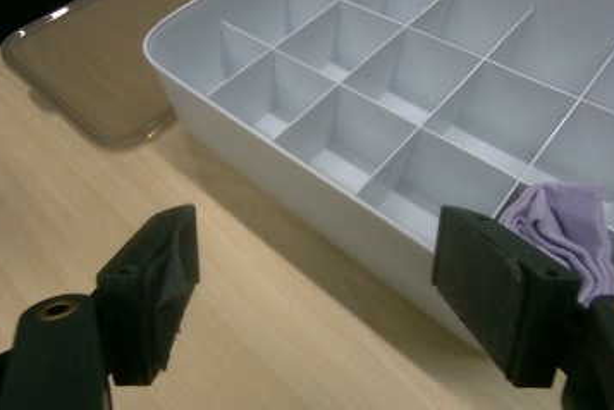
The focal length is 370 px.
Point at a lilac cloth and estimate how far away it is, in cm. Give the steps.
Pixel: (554, 216)
Endpoints: (534, 186), (613, 267)
Span in pixels = √((613 − 534)² + (267 − 186)²) = 113 px
Real span ≈ 5.2 cm
Depth = focal length × real span ÷ span in pixels = 370 × 5.2 ÷ 113 = 17.0 cm
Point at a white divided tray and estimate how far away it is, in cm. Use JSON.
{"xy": [508, 78], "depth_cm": 24.7}
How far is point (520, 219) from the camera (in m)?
0.181
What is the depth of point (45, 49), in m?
0.384
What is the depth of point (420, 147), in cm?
23.4
